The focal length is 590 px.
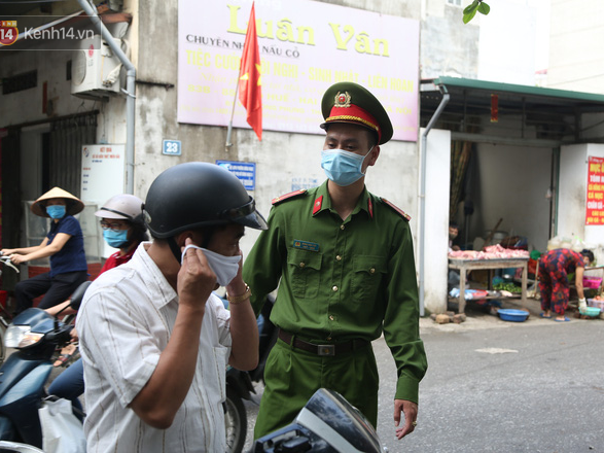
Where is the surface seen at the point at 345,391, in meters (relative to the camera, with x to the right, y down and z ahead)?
(0.18, 0.70, 2.49)

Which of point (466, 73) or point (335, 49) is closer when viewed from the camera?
point (335, 49)

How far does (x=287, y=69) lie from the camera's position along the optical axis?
28.1ft

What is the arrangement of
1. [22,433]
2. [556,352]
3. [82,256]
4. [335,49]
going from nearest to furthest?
[22,433], [82,256], [556,352], [335,49]

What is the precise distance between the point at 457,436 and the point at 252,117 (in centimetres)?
485

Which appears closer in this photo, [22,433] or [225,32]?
[22,433]

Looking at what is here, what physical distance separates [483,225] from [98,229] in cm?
964

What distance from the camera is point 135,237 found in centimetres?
413

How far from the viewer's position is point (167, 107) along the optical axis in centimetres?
779

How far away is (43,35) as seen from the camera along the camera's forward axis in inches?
325

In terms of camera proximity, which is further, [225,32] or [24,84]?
[24,84]

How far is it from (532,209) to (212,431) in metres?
12.6

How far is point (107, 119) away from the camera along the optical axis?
26.0 ft

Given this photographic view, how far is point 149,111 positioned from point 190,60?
90 centimetres

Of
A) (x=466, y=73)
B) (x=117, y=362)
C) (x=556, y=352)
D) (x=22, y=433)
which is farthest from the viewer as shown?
(x=466, y=73)

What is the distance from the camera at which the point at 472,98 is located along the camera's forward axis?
10370 millimetres

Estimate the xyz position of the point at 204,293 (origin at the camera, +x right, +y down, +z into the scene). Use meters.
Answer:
(-0.24, 0.17, 1.45)

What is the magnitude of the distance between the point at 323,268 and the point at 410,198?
283 inches

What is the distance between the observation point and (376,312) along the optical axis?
2.62m

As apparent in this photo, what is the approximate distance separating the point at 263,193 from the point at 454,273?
13.4ft

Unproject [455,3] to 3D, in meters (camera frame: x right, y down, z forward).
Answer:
(2.73, -3.97, 10.48)

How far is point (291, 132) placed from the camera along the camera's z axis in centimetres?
867

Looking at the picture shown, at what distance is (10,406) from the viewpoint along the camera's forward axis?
275 centimetres
